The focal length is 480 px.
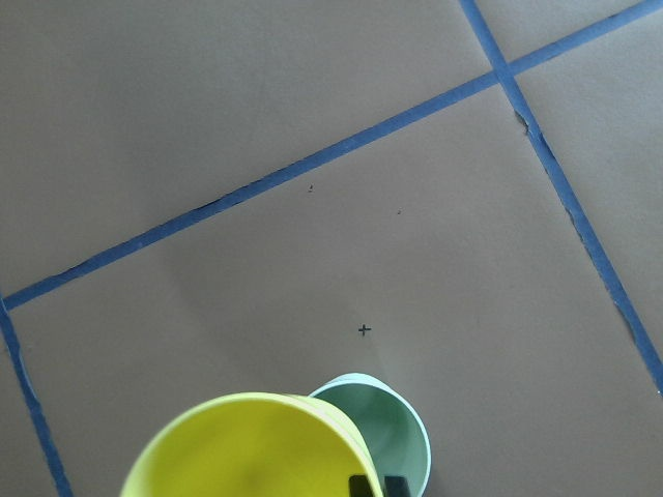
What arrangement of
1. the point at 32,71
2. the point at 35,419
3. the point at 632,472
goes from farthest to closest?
the point at 32,71
the point at 35,419
the point at 632,472

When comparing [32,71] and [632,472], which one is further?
[32,71]

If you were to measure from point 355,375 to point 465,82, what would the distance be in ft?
0.720

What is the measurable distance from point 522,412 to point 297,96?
268 millimetres

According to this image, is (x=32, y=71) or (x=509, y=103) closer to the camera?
(x=509, y=103)

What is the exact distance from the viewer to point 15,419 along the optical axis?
13.29 inches

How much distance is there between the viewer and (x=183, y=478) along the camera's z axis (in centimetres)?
18.1

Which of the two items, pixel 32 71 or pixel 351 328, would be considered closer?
pixel 351 328

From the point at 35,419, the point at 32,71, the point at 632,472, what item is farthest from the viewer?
the point at 32,71

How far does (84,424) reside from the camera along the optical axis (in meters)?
0.334

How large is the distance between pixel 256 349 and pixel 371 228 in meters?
0.116

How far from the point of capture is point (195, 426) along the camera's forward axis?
0.180m

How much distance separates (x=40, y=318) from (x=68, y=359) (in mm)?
37

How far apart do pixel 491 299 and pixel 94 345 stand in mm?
279

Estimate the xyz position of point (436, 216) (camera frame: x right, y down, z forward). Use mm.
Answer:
(72, -21, 333)

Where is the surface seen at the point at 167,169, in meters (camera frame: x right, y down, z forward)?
(-0.120, -0.057, 0.348)

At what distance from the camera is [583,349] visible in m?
0.318

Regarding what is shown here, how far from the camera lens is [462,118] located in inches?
13.32

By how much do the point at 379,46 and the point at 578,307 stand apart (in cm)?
22.9

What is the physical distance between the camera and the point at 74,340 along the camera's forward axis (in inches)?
13.40

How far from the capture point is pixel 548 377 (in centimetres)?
31.8

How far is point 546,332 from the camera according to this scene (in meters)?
0.321

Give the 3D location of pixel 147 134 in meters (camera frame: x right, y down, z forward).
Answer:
(-0.136, -0.083, 0.352)
